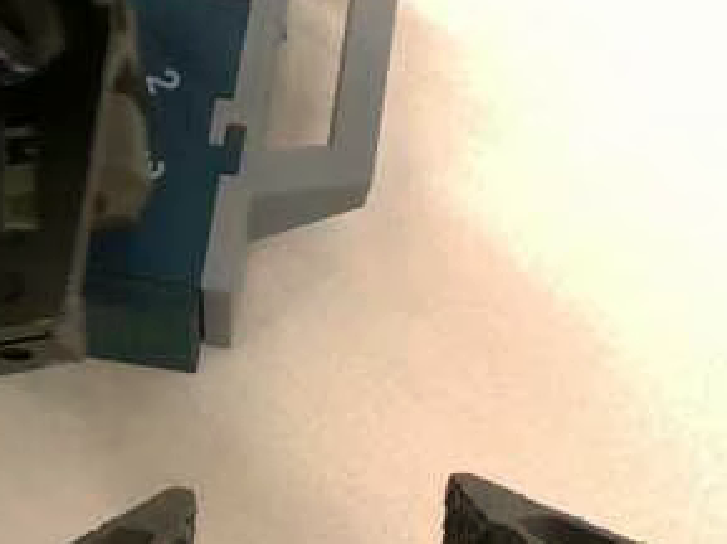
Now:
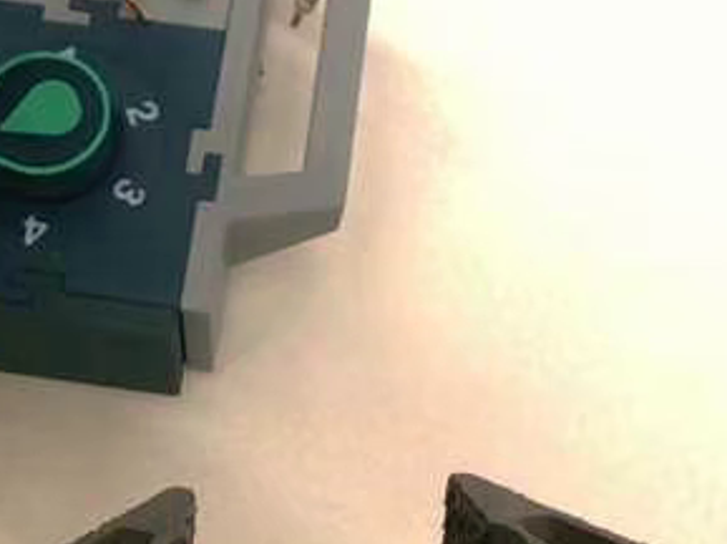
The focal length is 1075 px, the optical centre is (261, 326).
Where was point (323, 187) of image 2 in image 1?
[349, 162]
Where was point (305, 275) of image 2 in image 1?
[326, 247]
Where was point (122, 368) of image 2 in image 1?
[137, 346]
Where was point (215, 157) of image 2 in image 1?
[238, 128]
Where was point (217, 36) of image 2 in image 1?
[242, 0]
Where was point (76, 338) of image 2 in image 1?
[91, 315]
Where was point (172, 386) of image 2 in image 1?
[188, 363]
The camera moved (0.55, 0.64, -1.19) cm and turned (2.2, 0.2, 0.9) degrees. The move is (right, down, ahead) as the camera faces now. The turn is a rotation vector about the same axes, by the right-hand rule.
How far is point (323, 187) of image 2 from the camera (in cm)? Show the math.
Match in image 1: (349, 162)
Lens distortion: small
Corrected for the turn = (349, 162) rotated by (-2.2, -0.2, -0.9) degrees = (343, 203)
Disparity in x = 343 - 323 = 20 px
Pixels from centre = 343 - 261 = 82 px
Depth = (focal length * move right - pixels from centre * move ahead) / disparity = (1075 * 0.55 - 82 * (-1.19)) / 20 = (591.25 - (-97.58)) / 20 = 688.83 / 20 = 34.4 cm
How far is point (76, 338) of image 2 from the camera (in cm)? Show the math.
Match in image 1: (91, 315)
Lens distortion: small
Corrected for the turn = (91, 315) rotated by (-2.2, -0.2, -0.9) degrees = (87, 359)
Disparity in y = 359 - 338 = 21 px
Pixels from centre = 359 - 326 = 33 px
Depth = (focal length * move down - pixels from centre * move ahead) / disparity = (1075 * 0.64 - 33 * (-1.19)) / 21 = (688 - (-39.27)) / 21 = 727.27 / 21 = 34.6 cm
